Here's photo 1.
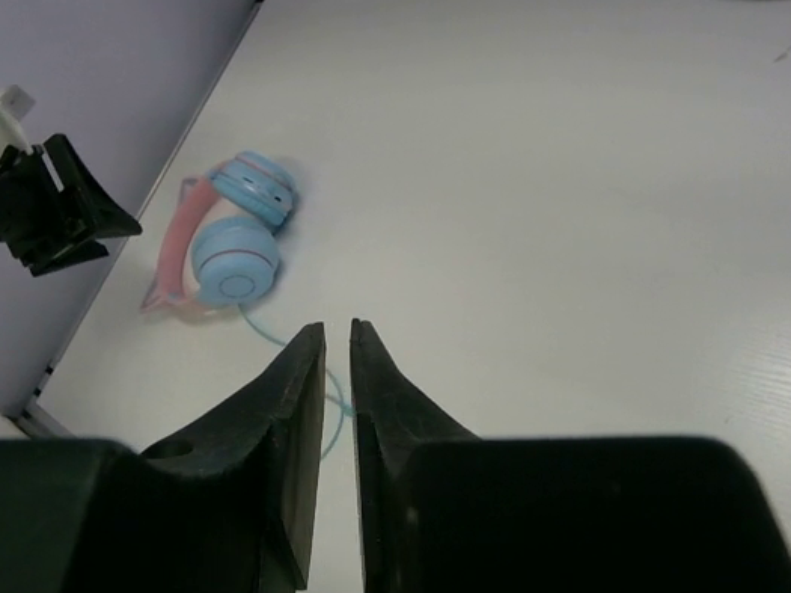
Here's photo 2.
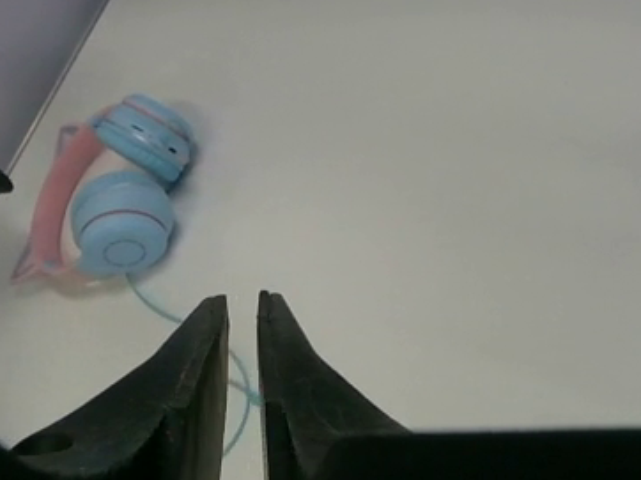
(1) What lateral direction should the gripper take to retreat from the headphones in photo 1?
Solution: right
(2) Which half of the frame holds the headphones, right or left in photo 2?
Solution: left
